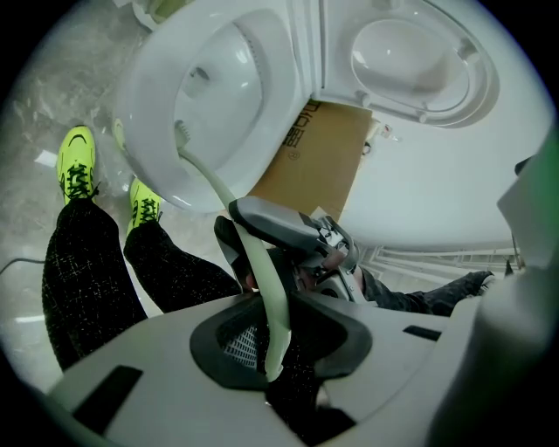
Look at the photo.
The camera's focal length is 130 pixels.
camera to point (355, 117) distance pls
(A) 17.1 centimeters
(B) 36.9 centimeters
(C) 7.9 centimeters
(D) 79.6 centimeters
B
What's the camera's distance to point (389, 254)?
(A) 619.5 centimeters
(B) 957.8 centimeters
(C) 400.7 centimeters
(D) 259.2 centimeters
D
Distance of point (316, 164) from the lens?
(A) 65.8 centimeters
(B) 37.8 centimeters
B
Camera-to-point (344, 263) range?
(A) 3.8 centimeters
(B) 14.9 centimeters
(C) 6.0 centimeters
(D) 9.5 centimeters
B
